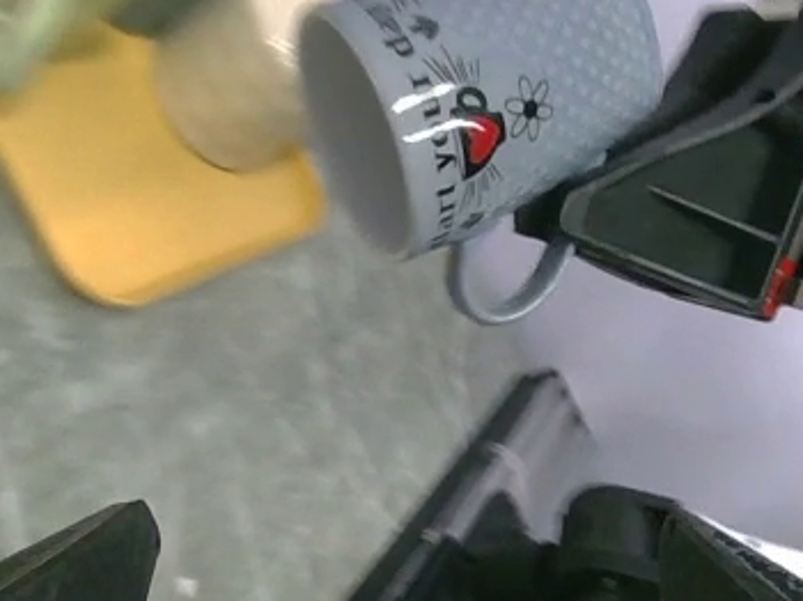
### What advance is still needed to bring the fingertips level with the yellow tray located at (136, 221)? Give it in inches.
about 11.2 in

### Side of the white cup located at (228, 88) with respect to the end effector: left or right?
left

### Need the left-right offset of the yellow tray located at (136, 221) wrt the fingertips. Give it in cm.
left: 15.1 cm

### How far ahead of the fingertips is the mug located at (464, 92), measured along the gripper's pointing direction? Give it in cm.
about 11.2 cm

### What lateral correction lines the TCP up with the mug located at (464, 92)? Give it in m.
right: 0.011 m

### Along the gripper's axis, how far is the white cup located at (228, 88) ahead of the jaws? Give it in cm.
about 35.2 cm

